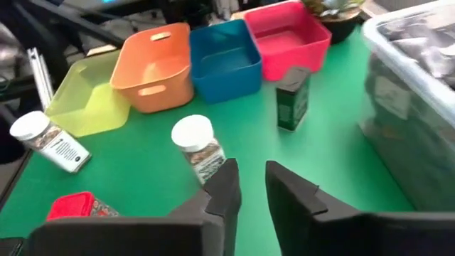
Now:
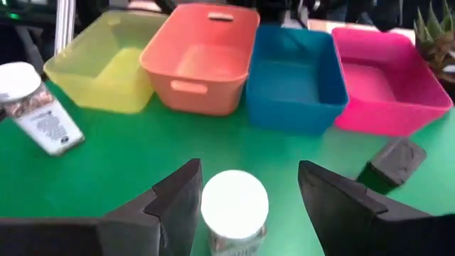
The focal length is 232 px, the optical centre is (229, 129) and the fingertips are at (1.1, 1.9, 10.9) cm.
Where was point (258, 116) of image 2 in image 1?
[210, 94]
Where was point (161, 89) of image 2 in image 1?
[134, 100]
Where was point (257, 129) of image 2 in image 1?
[213, 104]
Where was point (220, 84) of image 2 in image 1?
[171, 78]
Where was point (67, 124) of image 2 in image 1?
[76, 146]
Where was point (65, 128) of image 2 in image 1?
[75, 150]
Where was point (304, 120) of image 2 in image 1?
[241, 82]
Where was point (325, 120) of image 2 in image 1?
[255, 76]
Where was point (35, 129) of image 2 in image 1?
[54, 154]
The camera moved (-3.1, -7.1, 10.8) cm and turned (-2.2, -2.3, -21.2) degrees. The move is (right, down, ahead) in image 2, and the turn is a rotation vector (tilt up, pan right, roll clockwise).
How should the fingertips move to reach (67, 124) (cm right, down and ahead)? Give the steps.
Match in image 1: (76, 146)
Lens distortion: small
Corrected for the turn = (76, 146) rotated by (2.2, 2.3, 21.2) degrees = (94, 83)
Shift in y = 83 - 124 = -41 px
Pixels from centre = 83 - 129 = -46 px
Depth = (focal length * move down - pixels from centre * move ahead) / shift = (232 * (-7.1) - (-46) * 10.8) / (-41) = (-1647.2 - (-496.8)) / (-41) = -1150.4 / (-41) = 28.1 cm
Right of the camera: about -19.9 cm
Down from the camera: about -0.6 cm
From the fingertips = (right, down, depth) - fingertips = (-19.9, -0.6, 28.1) - (1.1, 1.9, 10.9) = (-21.0, -2.5, 17.2) cm
Between the fingers? no
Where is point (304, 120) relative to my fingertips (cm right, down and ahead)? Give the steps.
Match in image 1: (241, 82)
Lens distortion: small
Corrected for the turn = (241, 82) rotated by (2.2, 2.3, 21.2) degrees = (268, 82)
Shift in y = 82 - 120 = -38 px
Pixels from centre = 82 - 129 = -47 px
Depth = (focal length * move down - pixels from centre * move ahead) / shift = (232 * (-7.1) - (-47) * 10.8) / (-38) = (-1647.2 - (-507.6)) / (-38) = -1139.6 / (-38) = 30.0 cm
Right of the camera = (x - centre x) * depth / focal length = (304 - 229) * 30.0 / 232 = 9.7 cm
Down from the camera = (y - centre y) * depth / focal length = (120 - 129) * 30.0 / 232 = -1.2 cm
From the fingertips = (right, down, depth) - fingertips = (9.7, -1.2, 30.0) - (1.1, 1.9, 10.9) = (8.6, -3.1, 19.1) cm
Between the fingers? no
